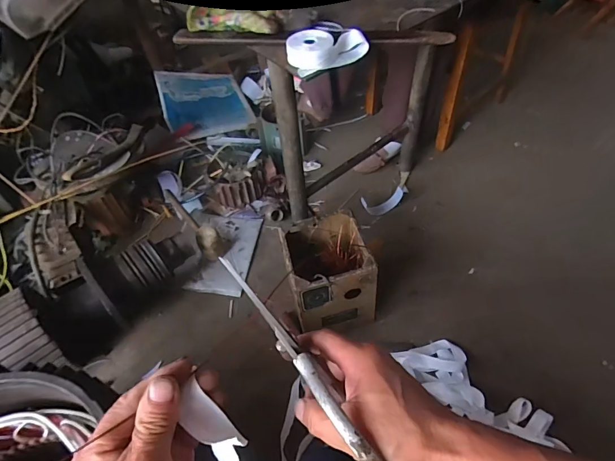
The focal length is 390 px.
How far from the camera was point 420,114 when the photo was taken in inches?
46.04

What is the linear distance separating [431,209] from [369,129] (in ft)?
1.960

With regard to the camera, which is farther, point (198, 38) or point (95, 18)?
point (95, 18)

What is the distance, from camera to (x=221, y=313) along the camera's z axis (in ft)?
3.433

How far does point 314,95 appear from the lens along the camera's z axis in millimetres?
1323

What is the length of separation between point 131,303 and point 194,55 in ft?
4.662

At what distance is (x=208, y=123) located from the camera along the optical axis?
4.897 ft

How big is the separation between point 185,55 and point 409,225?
4.915 feet

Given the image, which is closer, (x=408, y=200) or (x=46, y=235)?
(x=46, y=235)

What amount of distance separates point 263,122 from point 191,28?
737 millimetres

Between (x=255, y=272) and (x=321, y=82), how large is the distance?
667 millimetres

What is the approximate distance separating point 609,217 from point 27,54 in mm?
1899

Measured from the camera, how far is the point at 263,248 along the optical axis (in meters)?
1.208

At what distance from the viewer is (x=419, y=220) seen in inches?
47.74

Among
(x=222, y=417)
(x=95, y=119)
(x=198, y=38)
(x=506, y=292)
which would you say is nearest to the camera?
(x=222, y=417)

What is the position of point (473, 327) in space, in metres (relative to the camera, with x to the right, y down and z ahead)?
(0.443, 0.259, 1.028)

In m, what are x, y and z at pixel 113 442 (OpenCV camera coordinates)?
(-0.120, 0.132, 0.239)

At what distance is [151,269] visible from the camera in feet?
3.176

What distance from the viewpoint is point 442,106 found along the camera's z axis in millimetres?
1291

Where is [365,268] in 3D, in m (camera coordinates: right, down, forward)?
(0.124, 0.080, 0.823)

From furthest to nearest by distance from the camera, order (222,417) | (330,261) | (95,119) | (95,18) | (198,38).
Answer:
(95,18), (95,119), (330,261), (198,38), (222,417)

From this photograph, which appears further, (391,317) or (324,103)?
(324,103)

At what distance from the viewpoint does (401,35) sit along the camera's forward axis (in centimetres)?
62.3
